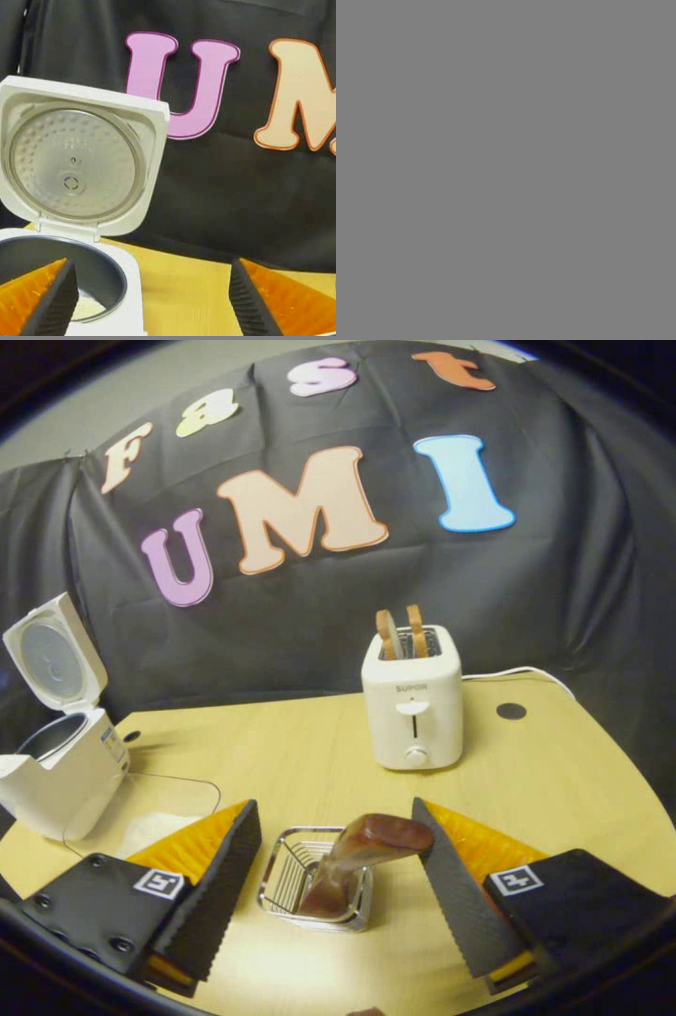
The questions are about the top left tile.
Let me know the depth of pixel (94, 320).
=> That's 30.4 cm.
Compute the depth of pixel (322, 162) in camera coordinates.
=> Somewhere near 75.6 cm.
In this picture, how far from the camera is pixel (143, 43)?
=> Pixel (143, 43) sits about 79.5 cm away.
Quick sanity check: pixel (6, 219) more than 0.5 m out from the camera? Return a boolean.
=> True
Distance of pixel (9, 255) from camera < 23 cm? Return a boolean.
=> False
